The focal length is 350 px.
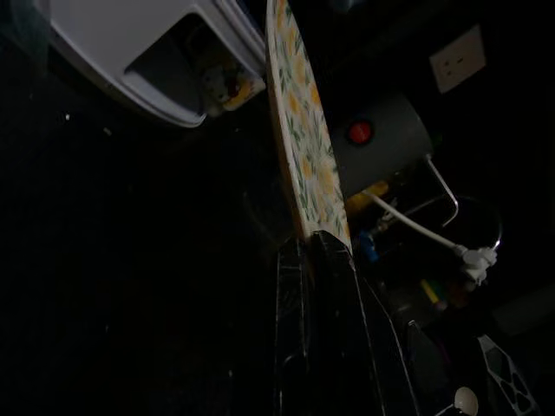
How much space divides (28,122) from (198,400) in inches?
7.28

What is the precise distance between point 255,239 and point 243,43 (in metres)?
0.21

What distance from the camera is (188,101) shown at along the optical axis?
0.39 metres

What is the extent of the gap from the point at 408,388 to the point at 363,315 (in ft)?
0.05

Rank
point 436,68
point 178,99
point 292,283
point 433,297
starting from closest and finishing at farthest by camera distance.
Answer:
point 292,283, point 178,99, point 436,68, point 433,297

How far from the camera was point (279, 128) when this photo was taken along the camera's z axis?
0.357 ft

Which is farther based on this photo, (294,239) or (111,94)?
(111,94)

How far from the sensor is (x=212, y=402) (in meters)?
0.20

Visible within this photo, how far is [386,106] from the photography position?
0.56m

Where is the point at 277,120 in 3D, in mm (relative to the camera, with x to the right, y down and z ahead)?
(-1, -26, 110)

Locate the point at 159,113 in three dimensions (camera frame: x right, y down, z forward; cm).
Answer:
(-11.0, -8.2, 32.4)

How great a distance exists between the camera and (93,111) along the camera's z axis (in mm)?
265

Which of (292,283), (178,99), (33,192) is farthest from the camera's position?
(178,99)

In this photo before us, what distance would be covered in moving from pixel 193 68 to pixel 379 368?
468 mm

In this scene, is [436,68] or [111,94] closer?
[111,94]

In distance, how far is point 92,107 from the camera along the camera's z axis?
0.874ft

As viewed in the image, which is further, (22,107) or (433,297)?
(433,297)

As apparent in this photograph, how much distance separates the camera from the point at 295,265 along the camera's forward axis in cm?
8.7

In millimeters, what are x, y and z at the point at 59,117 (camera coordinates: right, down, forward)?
(-142, -55, 226)

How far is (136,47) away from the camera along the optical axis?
0.26m

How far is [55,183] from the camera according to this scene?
19.5cm

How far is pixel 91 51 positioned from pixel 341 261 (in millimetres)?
260

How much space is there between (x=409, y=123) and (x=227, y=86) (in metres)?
0.28
